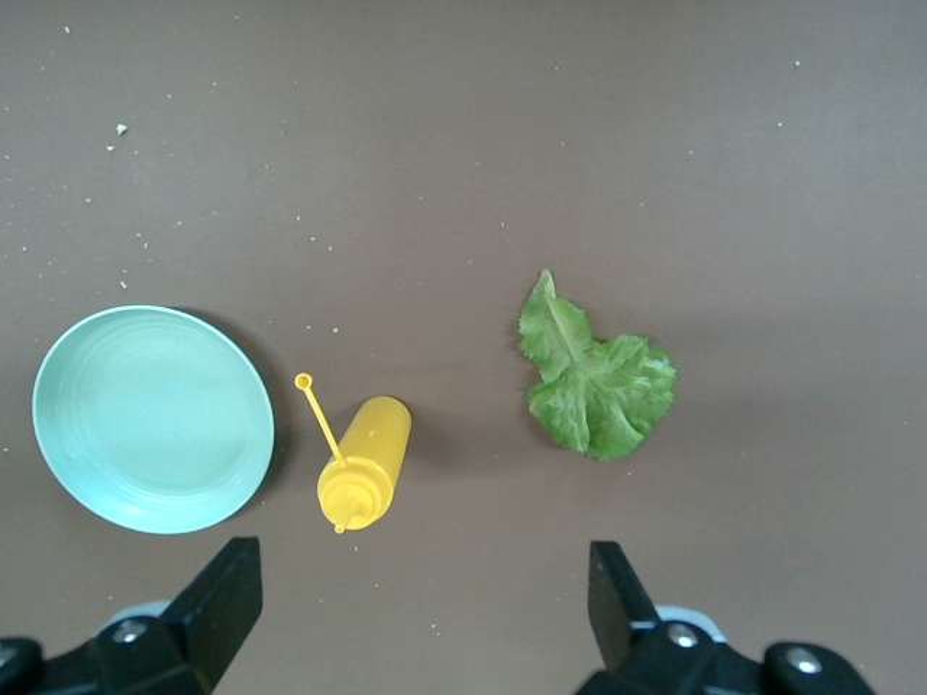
Operator: how much further does the gripper need to advance to be level with the yellow squeeze bottle
Options: 17.3 centimeters | 26.6 centimeters
Robot: 17.3 centimeters
Operator: whats the distance gripper tips -> the mint green plate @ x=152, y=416
Options: 40.8 centimeters | 23.2 centimeters | 71.9 centimeters | 126.5 centimeters
Robot: 40.8 centimeters
Operator: need to line the fingers up with the yellow squeeze bottle, which way, left or right?
Options: left | right
Robot: left
Operator: So how far away from us is the green lettuce leaf in this picture?
Options: 30.6 centimeters | 47.4 centimeters
Robot: 47.4 centimeters
Operator: Compared with the jaws, is the green lettuce leaf on the left or the right?
Options: right | left
Robot: right
